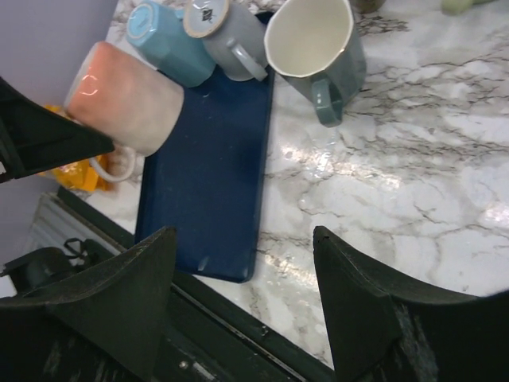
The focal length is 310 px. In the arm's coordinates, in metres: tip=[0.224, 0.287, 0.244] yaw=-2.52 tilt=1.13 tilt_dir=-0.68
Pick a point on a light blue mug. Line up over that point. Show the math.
Light blue mug: at (156, 33)
Where the gripper would land: (355, 243)
Offset right in the image ≈ -0.190 m
Offset up in the image ≈ 0.255 m
Image right, in the arm's axes = (cos(yaw), sin(yaw)) = (cos(-2.52), sin(-2.52)) = (-0.813, -0.582)
Image up, in the arm's axes = (-sin(yaw), cos(yaw)) = (0.582, -0.813)
Move = offset right · image right + offset up · image up = -0.190 · (-0.813, -0.582) + 0.255 · (0.582, -0.813) = (0.303, -0.097) m
New position = tip + move = (0.224, 0.287) + (0.303, -0.097) = (0.527, 0.190) m
Distance to move = √(0.303² + (-0.097)²) = 0.318 m
Lined up before the move (within 0.02 m)? 0.318 ≥ 0.02, so no
